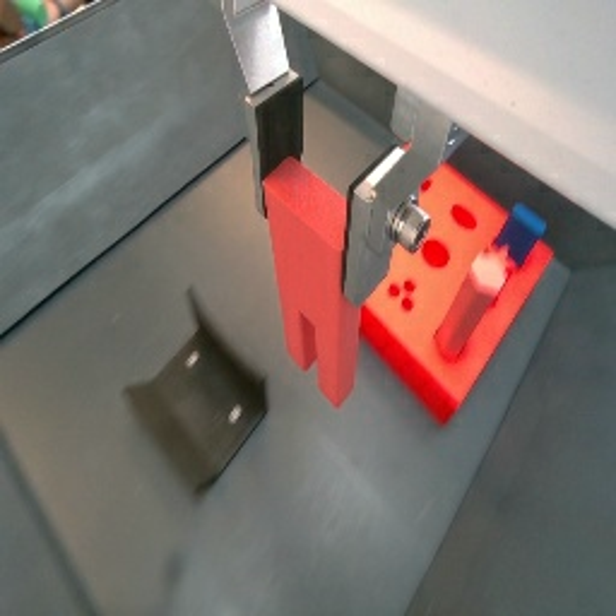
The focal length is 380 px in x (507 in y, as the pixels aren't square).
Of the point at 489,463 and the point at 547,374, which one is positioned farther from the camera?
the point at 547,374

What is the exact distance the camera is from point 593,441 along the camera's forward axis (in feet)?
1.18

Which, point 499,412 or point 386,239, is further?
point 499,412

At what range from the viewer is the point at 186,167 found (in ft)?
1.89

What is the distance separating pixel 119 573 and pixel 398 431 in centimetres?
31.4

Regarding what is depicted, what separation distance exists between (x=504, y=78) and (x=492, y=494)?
402 mm

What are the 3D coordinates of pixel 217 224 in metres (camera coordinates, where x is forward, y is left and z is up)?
(0.550, 0.122, 0.091)

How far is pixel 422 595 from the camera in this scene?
360 mm

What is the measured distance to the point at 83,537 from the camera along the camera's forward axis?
37.9cm

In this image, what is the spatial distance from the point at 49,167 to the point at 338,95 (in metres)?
0.47

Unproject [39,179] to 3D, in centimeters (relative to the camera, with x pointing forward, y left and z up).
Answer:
(47.7, 33.5, 12.4)

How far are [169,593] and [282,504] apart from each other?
12.6 cm

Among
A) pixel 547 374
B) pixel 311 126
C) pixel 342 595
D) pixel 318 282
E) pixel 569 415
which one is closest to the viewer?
pixel 318 282

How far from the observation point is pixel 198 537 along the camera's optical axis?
384mm

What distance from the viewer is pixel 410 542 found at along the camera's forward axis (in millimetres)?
389

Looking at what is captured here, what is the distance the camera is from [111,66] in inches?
20.36

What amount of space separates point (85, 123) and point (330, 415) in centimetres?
43.4

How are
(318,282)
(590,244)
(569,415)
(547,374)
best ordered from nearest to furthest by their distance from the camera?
(318,282)
(569,415)
(547,374)
(590,244)

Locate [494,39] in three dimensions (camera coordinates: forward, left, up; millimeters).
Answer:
(62, -33, 34)

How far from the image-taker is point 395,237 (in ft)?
0.36

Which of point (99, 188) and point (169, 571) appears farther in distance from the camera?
point (99, 188)

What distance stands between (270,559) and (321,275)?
1.031 feet

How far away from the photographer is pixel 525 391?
1.469 feet
